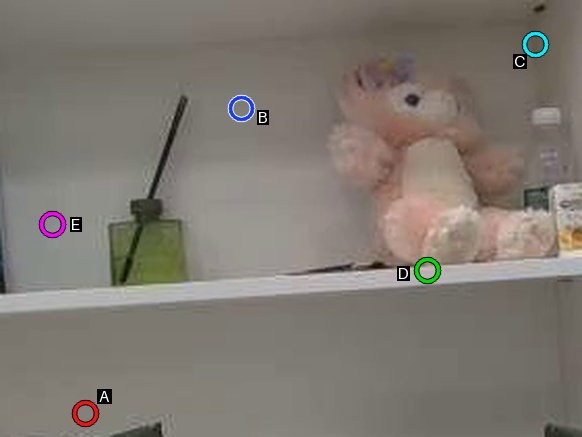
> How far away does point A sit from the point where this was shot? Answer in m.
1.008
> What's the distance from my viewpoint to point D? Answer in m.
0.790
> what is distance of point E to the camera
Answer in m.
1.035
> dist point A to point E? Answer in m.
0.241
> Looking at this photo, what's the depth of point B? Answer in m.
1.054
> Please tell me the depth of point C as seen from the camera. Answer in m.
1.048
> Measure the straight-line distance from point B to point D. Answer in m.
0.382
